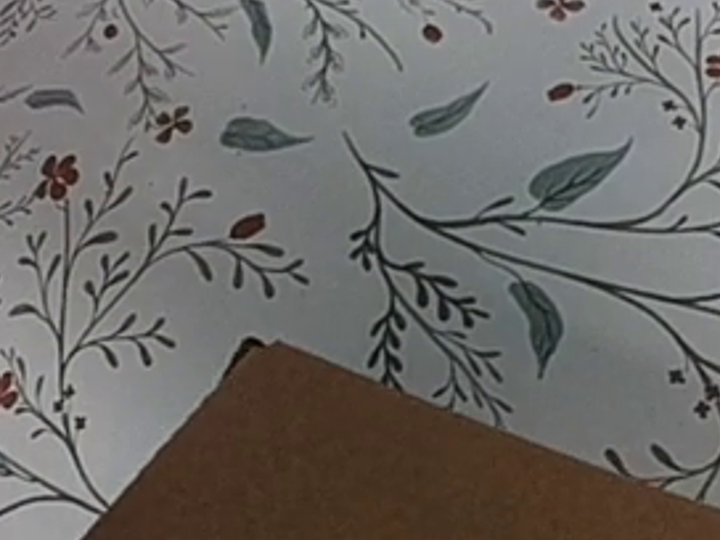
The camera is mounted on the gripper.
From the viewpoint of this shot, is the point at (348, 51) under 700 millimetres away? Yes
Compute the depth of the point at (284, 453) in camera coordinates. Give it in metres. The camera is 0.126 metres from the point at (284, 453).
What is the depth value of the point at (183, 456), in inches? Maybe 5.1 inches.
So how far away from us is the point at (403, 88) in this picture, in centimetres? It's about 27.5 centimetres away.
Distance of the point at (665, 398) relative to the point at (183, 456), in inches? They're about 5.0 inches apart.
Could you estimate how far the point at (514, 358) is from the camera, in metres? Estimated at 0.225 metres.
